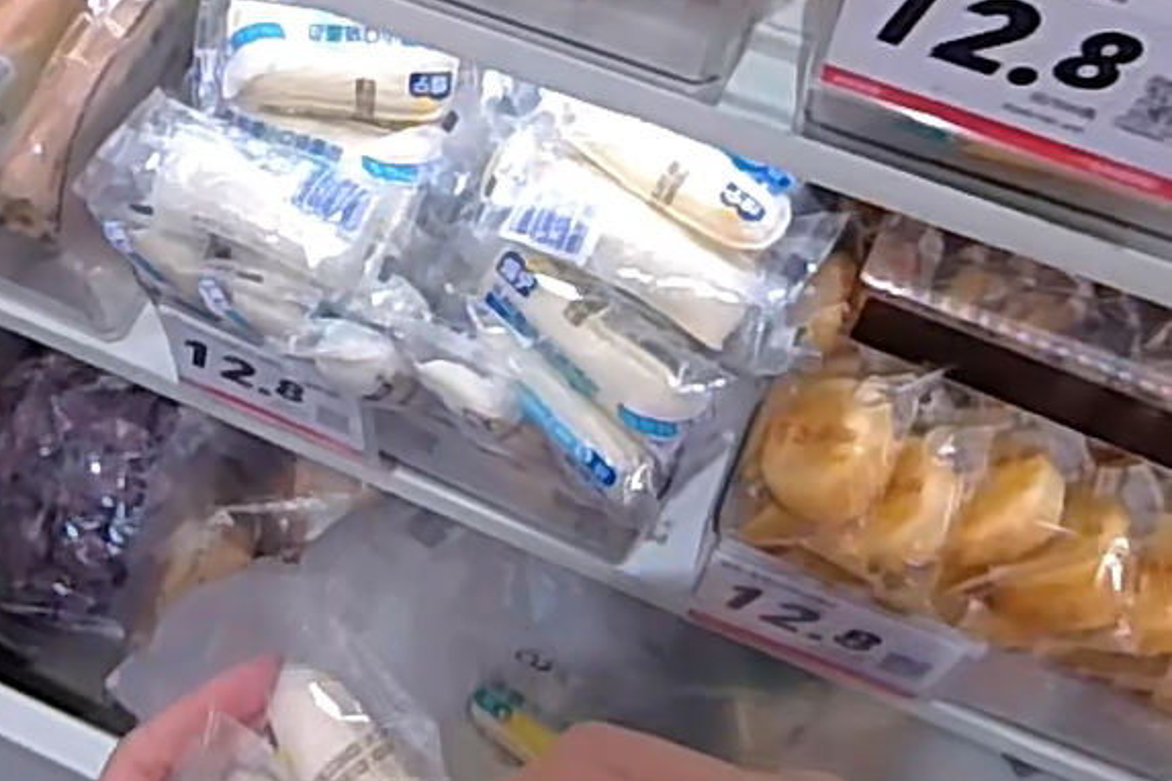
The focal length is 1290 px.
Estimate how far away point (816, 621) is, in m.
0.494
